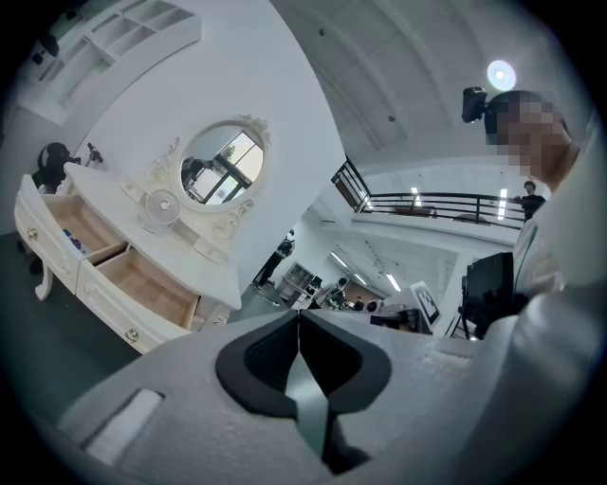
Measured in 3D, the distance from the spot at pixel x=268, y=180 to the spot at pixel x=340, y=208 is 2.49m.
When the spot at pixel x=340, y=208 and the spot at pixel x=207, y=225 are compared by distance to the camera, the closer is the spot at pixel x=207, y=225.
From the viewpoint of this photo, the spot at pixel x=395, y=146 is 3.41m away.
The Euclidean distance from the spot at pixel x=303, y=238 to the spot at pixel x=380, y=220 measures 2.24m.
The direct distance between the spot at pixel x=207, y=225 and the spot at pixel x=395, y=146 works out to 5.10m.
